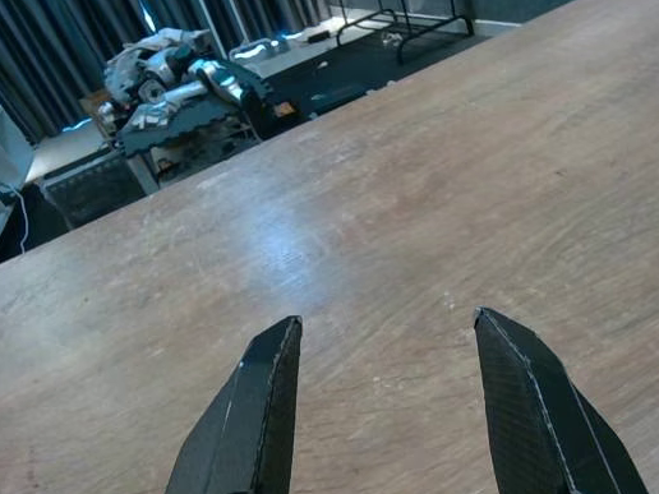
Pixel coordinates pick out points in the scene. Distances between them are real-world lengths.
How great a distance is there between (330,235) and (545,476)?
0.902 ft

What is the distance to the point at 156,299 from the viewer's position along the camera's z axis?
13.51 inches

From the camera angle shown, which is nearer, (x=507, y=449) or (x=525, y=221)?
(x=507, y=449)

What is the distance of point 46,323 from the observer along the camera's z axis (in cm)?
36.5

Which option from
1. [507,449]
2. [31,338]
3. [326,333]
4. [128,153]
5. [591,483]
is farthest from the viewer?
[128,153]

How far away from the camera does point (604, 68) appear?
40.9 cm

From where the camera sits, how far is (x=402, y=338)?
0.239 metres

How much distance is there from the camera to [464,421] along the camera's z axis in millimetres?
191

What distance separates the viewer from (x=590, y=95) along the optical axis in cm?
38.0

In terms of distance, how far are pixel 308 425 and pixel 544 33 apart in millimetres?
479

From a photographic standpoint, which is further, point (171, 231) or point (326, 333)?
point (171, 231)

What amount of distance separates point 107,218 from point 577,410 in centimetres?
48.1

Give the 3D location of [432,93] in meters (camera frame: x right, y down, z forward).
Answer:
(0.096, -0.143, 0.484)

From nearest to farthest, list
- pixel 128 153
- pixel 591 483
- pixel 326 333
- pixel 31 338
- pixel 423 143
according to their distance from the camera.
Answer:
1. pixel 591 483
2. pixel 326 333
3. pixel 31 338
4. pixel 423 143
5. pixel 128 153

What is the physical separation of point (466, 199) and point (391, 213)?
0.048 meters

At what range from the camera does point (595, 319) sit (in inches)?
8.20

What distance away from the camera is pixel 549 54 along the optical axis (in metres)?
0.472

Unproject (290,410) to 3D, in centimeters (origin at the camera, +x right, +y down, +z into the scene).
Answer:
(-0.7, 2.9, 9.1)

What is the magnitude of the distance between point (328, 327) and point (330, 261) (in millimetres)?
60

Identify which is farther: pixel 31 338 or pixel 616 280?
pixel 31 338

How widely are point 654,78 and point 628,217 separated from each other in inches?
6.96

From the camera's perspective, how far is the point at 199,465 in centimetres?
6.8

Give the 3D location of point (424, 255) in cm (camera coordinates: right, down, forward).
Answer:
(5.3, 0.5, 28.6)
